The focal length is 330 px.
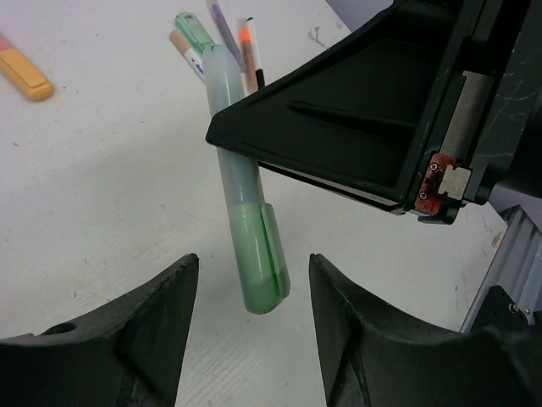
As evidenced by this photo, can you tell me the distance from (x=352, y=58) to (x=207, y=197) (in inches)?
9.49

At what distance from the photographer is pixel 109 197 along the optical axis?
0.292 metres

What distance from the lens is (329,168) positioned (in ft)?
0.382

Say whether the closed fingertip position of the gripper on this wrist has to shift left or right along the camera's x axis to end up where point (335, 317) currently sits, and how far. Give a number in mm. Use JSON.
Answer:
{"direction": "right", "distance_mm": 26}

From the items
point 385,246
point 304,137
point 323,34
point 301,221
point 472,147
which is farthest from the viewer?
point 323,34

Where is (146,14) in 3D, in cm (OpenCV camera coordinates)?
(-15.4, -22.6, 38.6)

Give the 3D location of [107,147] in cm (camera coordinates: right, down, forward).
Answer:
(-15.8, -5.4, 30.8)

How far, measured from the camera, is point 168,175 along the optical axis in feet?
1.064

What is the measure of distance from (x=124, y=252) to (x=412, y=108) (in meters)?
0.255

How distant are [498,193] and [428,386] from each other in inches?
25.95

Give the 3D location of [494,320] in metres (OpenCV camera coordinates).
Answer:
(0.294, 0.154, 0.439)

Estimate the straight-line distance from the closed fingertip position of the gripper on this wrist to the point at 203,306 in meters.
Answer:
0.168

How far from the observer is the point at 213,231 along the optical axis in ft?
1.059

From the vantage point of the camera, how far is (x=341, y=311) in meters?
0.090

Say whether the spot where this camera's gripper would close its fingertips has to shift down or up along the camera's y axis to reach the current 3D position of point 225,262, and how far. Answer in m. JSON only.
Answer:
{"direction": "down", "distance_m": 0.030}

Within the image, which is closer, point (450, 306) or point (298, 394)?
point (298, 394)

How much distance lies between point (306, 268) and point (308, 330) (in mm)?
62

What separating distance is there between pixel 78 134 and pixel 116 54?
0.108m

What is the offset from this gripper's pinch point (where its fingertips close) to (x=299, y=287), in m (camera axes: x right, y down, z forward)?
(0.032, 0.059, 0.193)

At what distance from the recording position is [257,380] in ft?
0.949

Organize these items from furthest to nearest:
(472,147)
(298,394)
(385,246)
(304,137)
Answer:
(385,246)
(298,394)
(304,137)
(472,147)

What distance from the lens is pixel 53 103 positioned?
301mm

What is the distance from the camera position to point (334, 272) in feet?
0.394

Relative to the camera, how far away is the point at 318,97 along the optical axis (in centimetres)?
12.0

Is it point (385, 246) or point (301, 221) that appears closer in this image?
point (301, 221)

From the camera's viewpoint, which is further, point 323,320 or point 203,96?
point 203,96

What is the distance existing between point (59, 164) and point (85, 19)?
175mm
